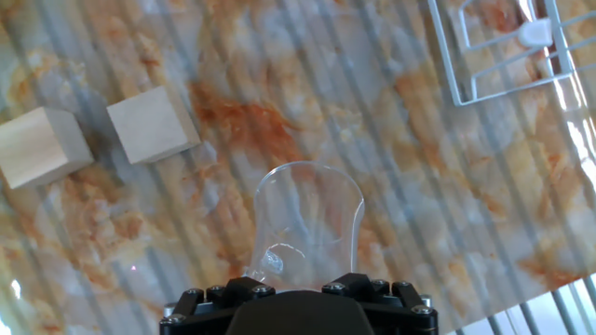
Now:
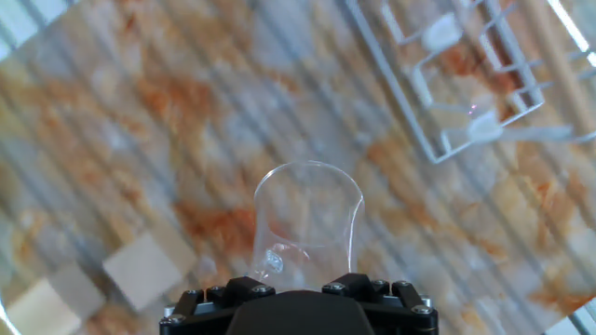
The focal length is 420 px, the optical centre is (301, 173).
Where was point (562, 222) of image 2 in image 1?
[565, 197]
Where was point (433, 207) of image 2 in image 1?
[446, 152]
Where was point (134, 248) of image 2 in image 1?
[146, 103]
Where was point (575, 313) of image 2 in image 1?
[559, 290]
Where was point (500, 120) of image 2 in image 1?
[527, 82]
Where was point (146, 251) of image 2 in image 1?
[158, 109]
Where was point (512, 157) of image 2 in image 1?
[532, 121]
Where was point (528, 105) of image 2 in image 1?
[555, 72]
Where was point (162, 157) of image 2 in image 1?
[192, 35]
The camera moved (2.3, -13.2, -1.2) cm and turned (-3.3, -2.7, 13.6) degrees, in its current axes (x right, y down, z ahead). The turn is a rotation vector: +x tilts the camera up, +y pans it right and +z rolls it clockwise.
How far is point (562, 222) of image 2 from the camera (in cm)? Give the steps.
Match in image 1: (565, 197)
Lens distortion: small
Corrected for the turn = (565, 197) rotated by (3.3, 2.7, -13.6) degrees = (589, 106)
Disparity in y = 106 - 222 = -116 px
Pixels from centre = 106 - 173 = -67 px
Depth = (focal length · move down - pixels from centre · move ahead) / disparity = (420 · (-13.2) - (-67) · (-1.2)) / (-116) = (-5544 - 80.4) / (-116) = -5624.4 / (-116) = 48.5 cm
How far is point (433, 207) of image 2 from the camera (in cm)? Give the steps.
Match in image 1: (446, 152)
Lens distortion: small
Corrected for the turn = (446, 152) rotated by (3.3, 2.7, -13.6) degrees = (457, 91)
Disparity in y = 91 - 207 = -116 px
Pixels from centre = 91 - 173 = -82 px
Depth = (focal length · move down - pixels from centre · move ahead) / disparity = (420 · (-13.2) - (-82) · (-1.2)) / (-116) = (-5544 - 98.4) / (-116) = -5642.4 / (-116) = 48.6 cm
